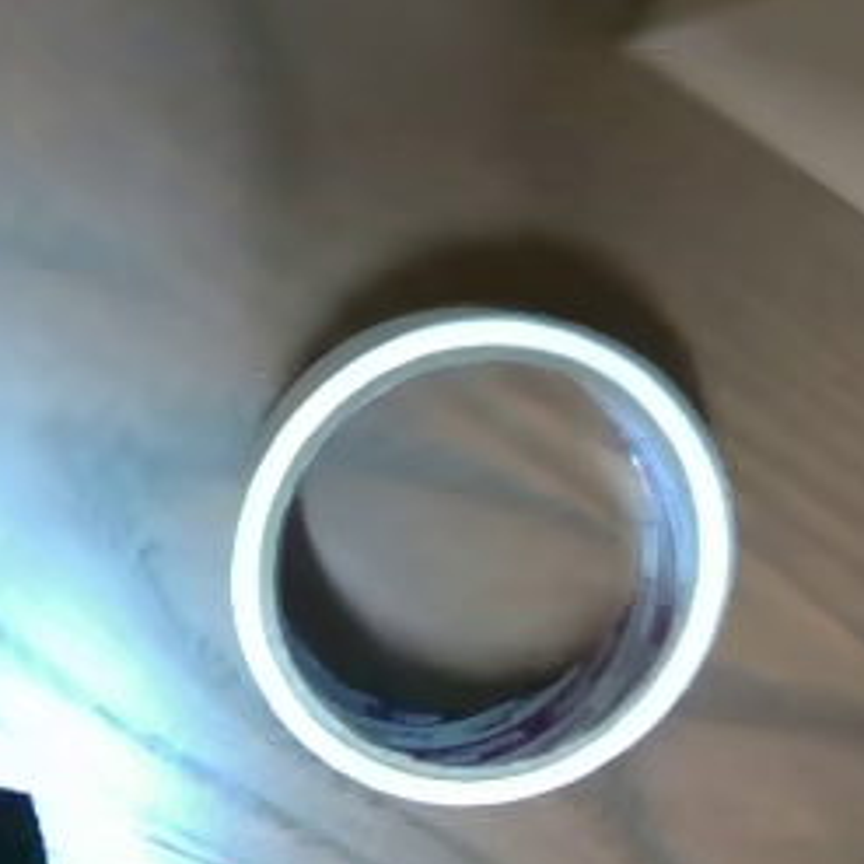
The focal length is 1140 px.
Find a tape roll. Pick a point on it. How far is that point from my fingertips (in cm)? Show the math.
Where the fingertips would meet: at (460, 855), depth ≈ 9.5 cm
Tape roll: at (512, 750), depth ≈ 21.7 cm
Forward = object depth - fingertip depth = 21.7 - 9.5 = 12.2 cm
Right of the fingertips ≈ 0.9 cm
Down from the fingertips ≈ 2.3 cm
Total distance = √(forward² + right² + down²) = √(12.2² + 0.9² + 2.3²) = 12.4 cm
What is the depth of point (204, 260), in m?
0.21
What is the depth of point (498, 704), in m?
0.24
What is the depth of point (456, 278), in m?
0.22
